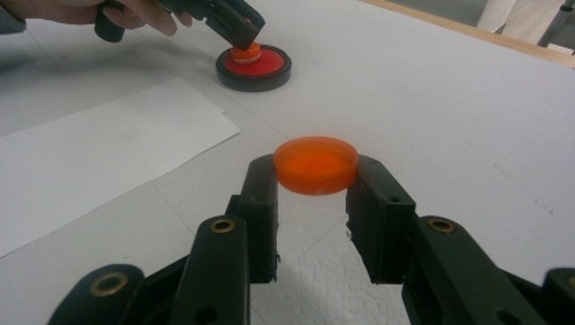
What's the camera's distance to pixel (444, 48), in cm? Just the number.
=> 32.8
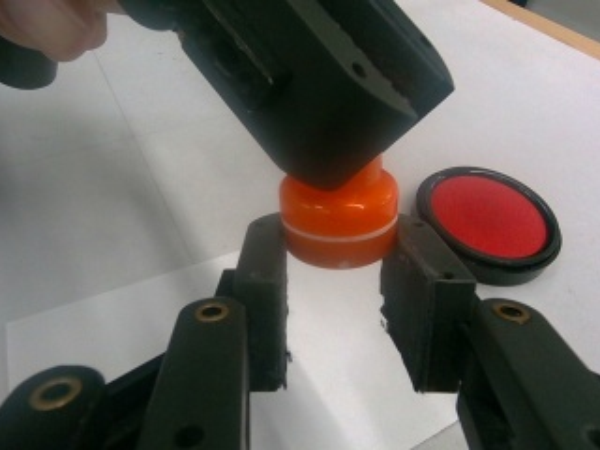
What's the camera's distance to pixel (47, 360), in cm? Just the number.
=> 14.6
